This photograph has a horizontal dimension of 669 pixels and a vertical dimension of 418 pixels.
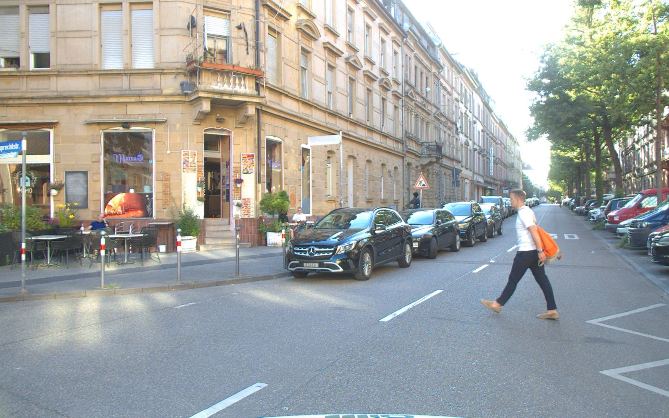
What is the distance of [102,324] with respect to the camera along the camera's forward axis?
7830 mm

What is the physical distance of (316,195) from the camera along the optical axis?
962 inches

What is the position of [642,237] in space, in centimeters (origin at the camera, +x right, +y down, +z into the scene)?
(916, 93, 1703)

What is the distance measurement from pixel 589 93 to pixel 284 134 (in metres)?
21.4

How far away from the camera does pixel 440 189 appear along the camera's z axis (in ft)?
162

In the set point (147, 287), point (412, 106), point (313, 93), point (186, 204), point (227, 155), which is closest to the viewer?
point (147, 287)

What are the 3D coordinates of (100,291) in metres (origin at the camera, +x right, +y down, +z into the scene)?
(-4.52, 1.54, 10.61)

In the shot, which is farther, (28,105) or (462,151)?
(462,151)

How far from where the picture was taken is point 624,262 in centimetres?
1532

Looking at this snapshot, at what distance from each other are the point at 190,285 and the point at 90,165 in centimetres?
883

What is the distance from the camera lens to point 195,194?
18.1 metres

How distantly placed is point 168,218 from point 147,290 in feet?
24.3

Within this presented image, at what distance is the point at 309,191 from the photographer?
79.0 ft

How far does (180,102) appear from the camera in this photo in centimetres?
1794

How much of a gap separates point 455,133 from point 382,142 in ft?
84.6

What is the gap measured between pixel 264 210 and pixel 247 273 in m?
6.33

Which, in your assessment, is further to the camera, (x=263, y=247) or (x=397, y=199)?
(x=397, y=199)

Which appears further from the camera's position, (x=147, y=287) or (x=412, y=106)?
(x=412, y=106)

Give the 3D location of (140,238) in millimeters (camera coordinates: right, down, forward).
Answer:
(-5571, 879, 15710)

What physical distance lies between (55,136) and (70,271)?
654 cm

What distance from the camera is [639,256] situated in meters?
16.4

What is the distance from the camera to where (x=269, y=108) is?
20.0 meters

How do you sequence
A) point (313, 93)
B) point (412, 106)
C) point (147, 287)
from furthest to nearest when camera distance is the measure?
1. point (412, 106)
2. point (313, 93)
3. point (147, 287)
